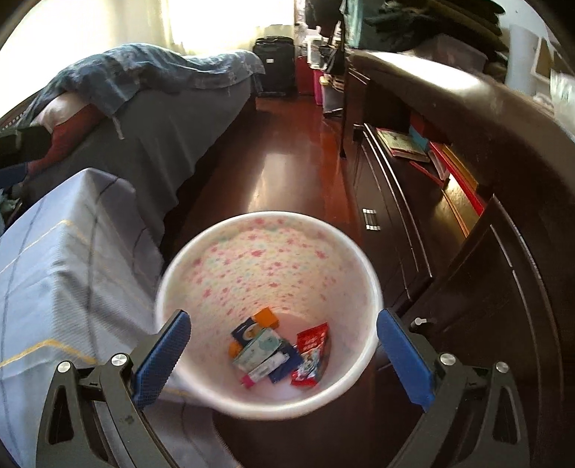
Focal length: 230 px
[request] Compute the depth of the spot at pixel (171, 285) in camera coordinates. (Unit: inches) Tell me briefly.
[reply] About 8.3 inches from the camera.
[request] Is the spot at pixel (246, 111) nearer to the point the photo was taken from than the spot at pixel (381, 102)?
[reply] No.
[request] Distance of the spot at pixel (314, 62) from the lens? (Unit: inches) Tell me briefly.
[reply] It's about 66.3 inches away.
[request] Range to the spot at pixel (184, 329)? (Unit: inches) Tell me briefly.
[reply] The depth is 3.8 inches.
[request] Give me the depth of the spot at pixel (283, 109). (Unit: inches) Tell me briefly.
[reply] Roughly 75.0 inches from the viewpoint.
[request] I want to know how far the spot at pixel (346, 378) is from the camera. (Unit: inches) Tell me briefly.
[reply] It's roughly 5.7 inches from the lens.
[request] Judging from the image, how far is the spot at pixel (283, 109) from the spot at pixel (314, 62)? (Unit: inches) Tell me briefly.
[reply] roughly 22.7 inches
